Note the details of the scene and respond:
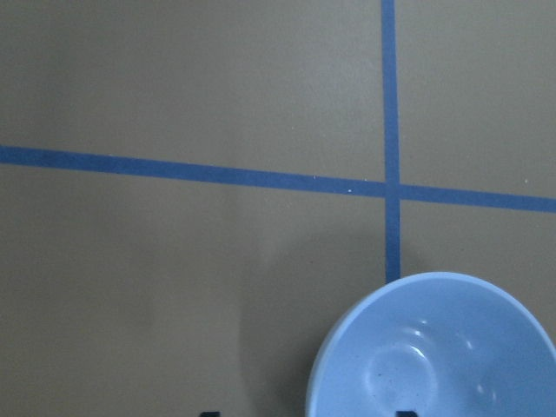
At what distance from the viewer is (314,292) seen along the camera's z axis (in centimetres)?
23.7

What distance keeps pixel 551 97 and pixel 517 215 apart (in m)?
0.09

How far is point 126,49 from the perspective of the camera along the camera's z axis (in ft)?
0.78

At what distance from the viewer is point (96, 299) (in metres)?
0.21

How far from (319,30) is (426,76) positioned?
79mm

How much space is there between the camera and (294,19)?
0.855 feet

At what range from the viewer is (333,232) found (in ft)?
0.80

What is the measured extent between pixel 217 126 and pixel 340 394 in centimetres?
16.7

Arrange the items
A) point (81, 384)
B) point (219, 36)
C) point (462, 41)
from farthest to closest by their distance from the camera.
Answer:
point (462, 41) → point (219, 36) → point (81, 384)

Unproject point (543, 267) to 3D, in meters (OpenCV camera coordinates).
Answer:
(0.177, 0.038, 0.268)

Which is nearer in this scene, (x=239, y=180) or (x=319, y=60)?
(x=239, y=180)

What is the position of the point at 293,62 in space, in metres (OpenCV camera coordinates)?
(0.010, -0.093, 0.256)

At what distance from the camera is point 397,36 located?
0.896 ft

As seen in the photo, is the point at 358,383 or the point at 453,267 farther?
the point at 453,267

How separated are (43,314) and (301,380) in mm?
143

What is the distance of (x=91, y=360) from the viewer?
211 millimetres

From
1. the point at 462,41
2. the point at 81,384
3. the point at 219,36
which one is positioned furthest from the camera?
the point at 462,41

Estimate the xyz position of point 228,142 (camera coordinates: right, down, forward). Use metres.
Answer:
(-0.029, -0.041, 0.241)

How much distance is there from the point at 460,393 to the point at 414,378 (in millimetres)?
27

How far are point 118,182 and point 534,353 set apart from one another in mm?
240

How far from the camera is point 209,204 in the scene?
9.20 inches

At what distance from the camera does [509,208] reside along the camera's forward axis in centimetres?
26.9
